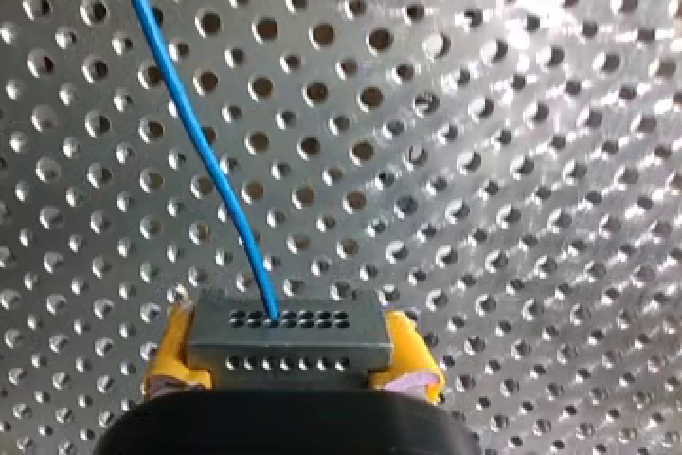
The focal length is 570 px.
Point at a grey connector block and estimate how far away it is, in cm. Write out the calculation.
Pixel: (311, 349)
Endpoints: (188, 339), (389, 339)
Size in pixels = 389 - 188 = 201 px
Physical size ≈ 3.8 cm
Depth = focal length × physical size / size in pixels = 570 × 3.8 / 201 = 10.8 cm
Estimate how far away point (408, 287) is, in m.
0.234
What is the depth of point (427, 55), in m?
0.197
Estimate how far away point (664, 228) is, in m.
0.217
